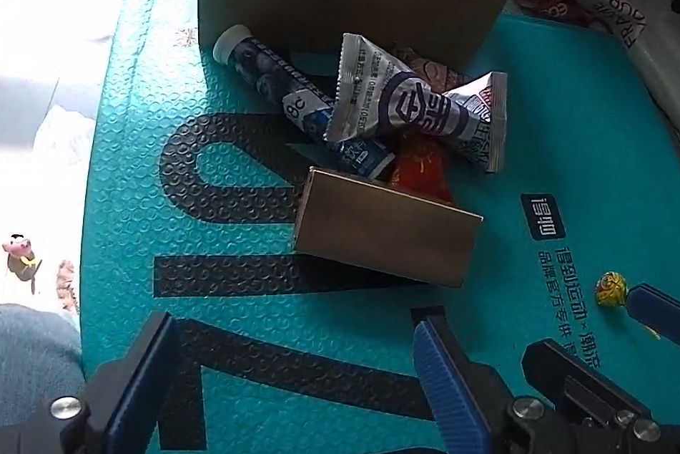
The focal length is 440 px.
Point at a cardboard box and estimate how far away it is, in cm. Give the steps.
Pixel: (356, 221)
Endpoints: (377, 270), (396, 189)
Span in pixels = sqrt((396 - 377)^2 + (270 - 189)^2) = 83 px
Actual span: about 4.4 cm
Distance = focal length * actual span / span in pixels = 440 * 4.4 / 83 = 23.3 cm
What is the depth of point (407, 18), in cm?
29.3
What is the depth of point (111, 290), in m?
0.233
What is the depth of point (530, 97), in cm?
35.3
